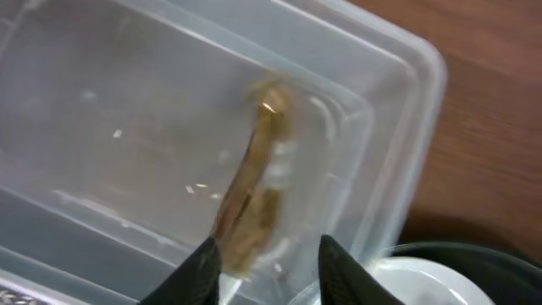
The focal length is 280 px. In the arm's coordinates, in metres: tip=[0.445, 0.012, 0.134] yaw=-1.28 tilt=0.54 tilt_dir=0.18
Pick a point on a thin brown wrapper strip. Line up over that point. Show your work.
Thin brown wrapper strip: at (250, 183)
Where the gripper would land: (259, 206)
Gap right in the picture ≈ -0.008 m
Gap up in the picture ≈ 0.019 m
Picture right, in the arm's axes = (cos(yaw), sin(yaw)) = (cos(-1.28), sin(-1.28)) = (0.287, -0.958)
Picture up, in the arm's axes = (-sin(yaw), cos(yaw)) = (0.958, 0.287)
Move = gap right · picture right + gap up · picture up = -0.008 · (0.287, -0.958) + 0.019 · (0.958, 0.287) = (0.016, 0.013) m
New position = tip + move = (0.445, 0.012) + (0.016, 0.013) = (0.461, 0.025) m
Length of the move = √(0.016² + 0.013²) = 0.021 m
Lined up already (within 0.02 m)? 0.021 ≥ 0.02, so no
